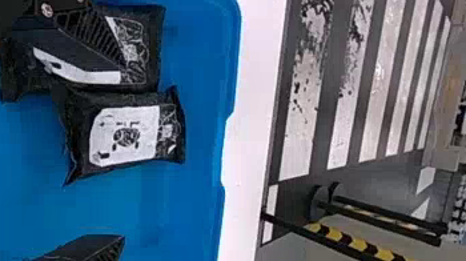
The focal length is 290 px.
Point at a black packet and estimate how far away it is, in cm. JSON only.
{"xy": [125, 127], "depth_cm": 26.6}
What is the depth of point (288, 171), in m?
2.043
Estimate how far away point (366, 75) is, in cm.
273.5
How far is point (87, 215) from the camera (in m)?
0.298
